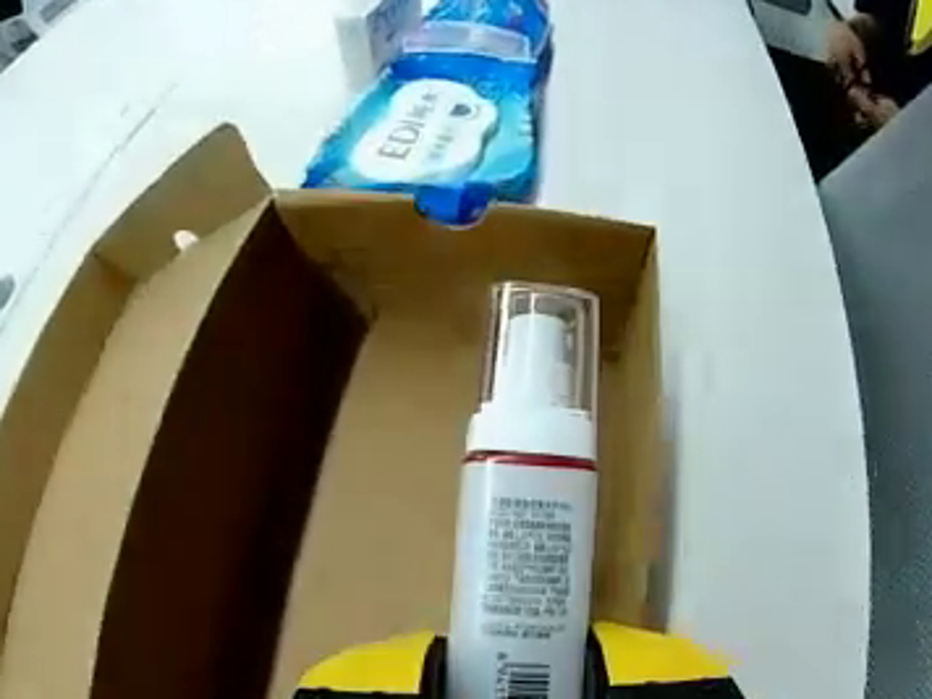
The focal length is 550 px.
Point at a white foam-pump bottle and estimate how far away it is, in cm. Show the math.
Location: (530, 464)
Opposite edges: (455, 554), (591, 562)
Apparent span = √((591 - 455)² + (562 - 554)²) = 136 px
True span ≈ 2.7 cm
Depth = focal length × true span / apparent span = 550 × 2.7 / 136 = 10.9 cm
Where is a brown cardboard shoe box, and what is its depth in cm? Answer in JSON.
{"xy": [215, 503], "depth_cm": 18.1}
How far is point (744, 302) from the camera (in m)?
0.292
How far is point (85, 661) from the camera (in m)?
0.115
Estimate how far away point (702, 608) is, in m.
0.216
